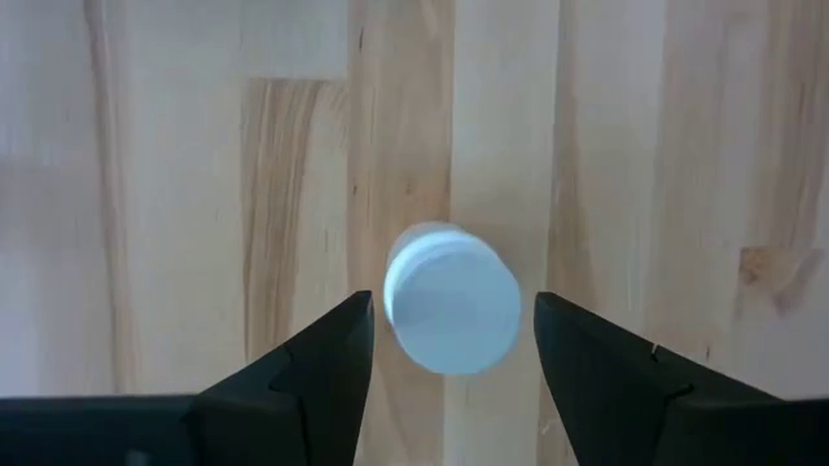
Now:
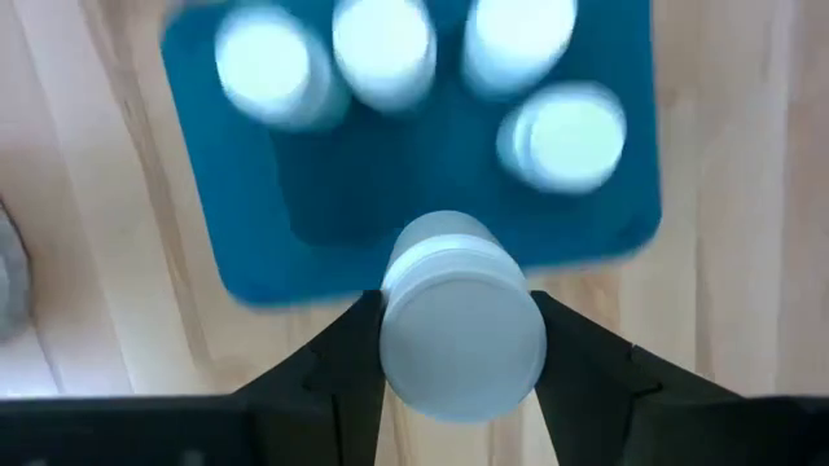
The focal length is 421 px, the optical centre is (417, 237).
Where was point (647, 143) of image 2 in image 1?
out of view
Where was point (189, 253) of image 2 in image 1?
out of view
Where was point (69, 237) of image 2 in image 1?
out of view
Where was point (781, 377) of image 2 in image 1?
[660, 168]
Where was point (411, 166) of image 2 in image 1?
out of view
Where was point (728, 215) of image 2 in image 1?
out of view
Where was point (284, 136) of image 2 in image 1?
out of view
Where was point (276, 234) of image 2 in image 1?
out of view
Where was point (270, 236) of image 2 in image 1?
out of view
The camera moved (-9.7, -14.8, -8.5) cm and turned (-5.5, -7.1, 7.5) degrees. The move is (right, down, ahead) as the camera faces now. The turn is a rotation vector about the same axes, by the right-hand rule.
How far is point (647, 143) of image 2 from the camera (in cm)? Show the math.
Same point in image 1: out of view, so can't triangulate
Depth by eye ≈ 16.2 cm
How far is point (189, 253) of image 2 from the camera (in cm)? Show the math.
Same point in image 1: out of view, so can't triangulate
Depth by eye ≈ 24.8 cm
